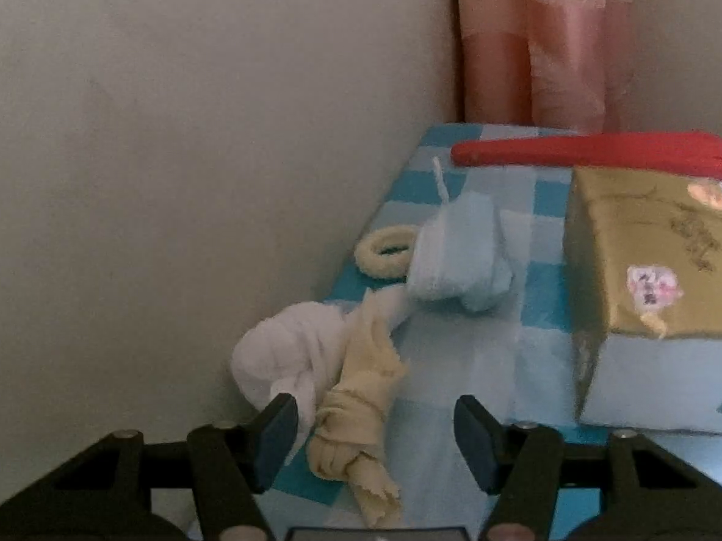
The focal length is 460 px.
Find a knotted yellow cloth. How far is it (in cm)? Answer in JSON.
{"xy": [361, 418], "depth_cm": 16.3}
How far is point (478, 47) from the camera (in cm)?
51.2
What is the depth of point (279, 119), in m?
0.192
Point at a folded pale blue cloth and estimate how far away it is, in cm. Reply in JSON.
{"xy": [459, 259], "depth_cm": 21.2}
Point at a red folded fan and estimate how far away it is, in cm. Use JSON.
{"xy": [590, 152], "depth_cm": 35.0}
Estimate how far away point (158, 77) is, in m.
0.120
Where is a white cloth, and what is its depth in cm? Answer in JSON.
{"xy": [279, 354], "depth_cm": 17.7}
